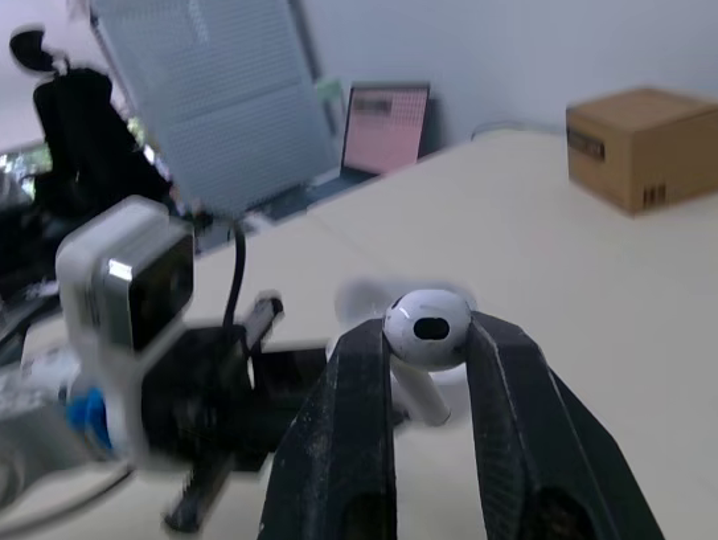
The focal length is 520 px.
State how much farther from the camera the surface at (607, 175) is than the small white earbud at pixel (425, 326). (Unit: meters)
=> My estimate is 0.500 m.
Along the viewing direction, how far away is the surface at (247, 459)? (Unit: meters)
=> Estimated at 0.231 m.
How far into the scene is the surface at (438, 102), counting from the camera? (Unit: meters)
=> About 1.099 m from the camera.
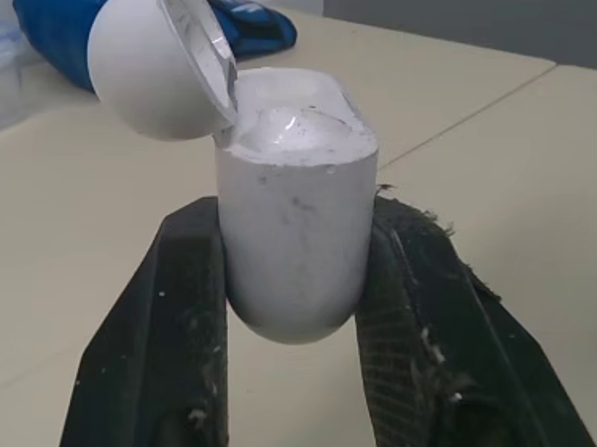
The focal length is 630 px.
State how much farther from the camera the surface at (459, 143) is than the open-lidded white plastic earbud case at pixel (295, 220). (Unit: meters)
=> My estimate is 0.410 m.
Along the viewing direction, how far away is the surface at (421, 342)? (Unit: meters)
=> Estimated at 0.066 m.
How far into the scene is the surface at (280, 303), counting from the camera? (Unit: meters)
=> About 0.078 m from the camera.
